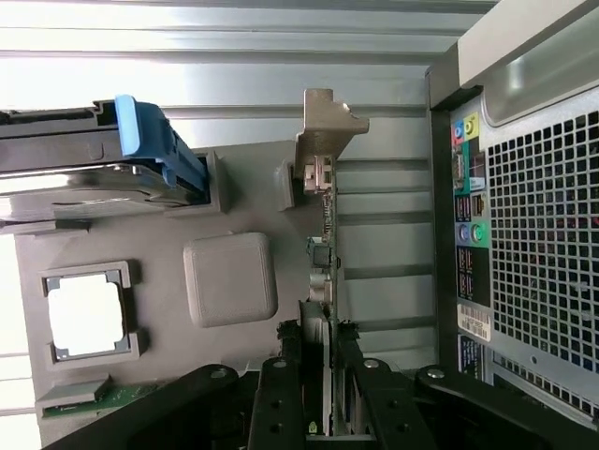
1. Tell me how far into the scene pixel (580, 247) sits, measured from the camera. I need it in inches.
It's roughly 6.3 inches from the lens.
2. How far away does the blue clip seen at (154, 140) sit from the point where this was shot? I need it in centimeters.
Somewhere near 10.5 centimeters.
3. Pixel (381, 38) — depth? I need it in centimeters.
I'd say 27.3 centimeters.
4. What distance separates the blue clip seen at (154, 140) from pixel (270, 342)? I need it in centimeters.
Roughly 18.9 centimeters.
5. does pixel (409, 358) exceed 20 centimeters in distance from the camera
Yep.
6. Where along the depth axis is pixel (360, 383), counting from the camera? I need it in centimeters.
Roughly 9.8 centimeters from the viewpoint.
